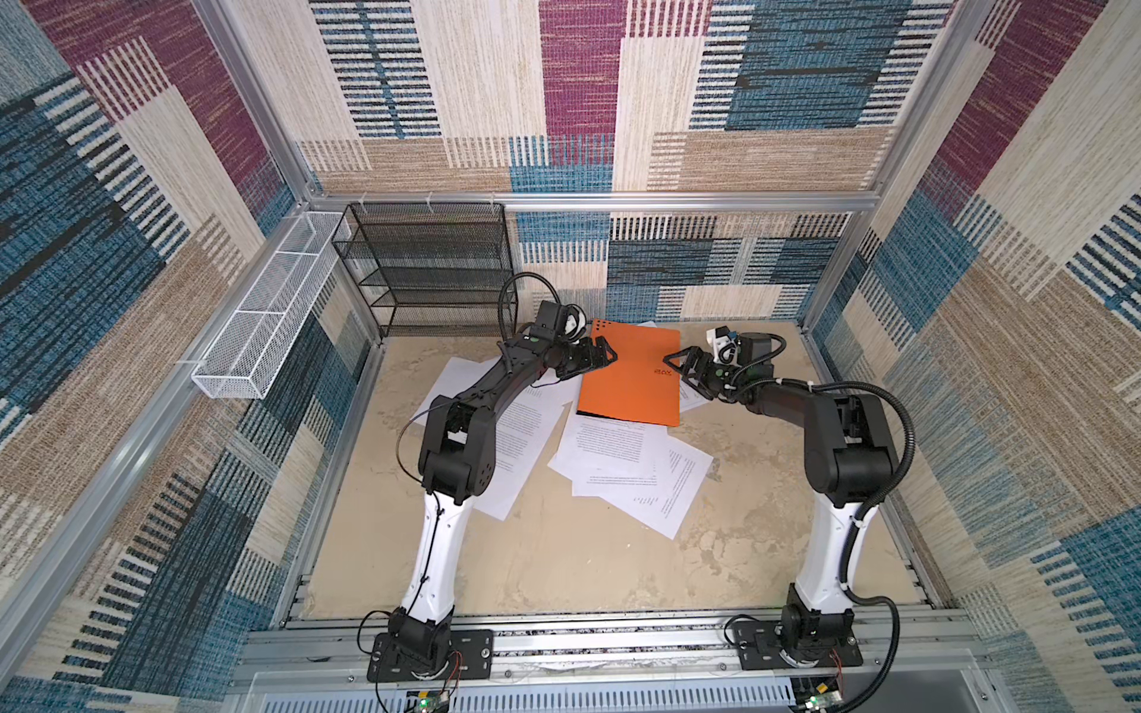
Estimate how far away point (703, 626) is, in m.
0.79
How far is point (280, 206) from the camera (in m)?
0.89
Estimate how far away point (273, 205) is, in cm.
86.8
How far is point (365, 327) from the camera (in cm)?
121.9
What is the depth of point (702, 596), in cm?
80.9
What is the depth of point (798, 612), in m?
0.67
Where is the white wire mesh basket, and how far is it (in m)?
(240, 360), 0.713 m
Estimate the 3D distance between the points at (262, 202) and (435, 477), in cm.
63.6
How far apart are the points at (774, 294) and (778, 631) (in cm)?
81.0
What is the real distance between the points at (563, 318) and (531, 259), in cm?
32.1
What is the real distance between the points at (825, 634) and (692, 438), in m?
0.43
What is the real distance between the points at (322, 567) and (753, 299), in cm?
117.0
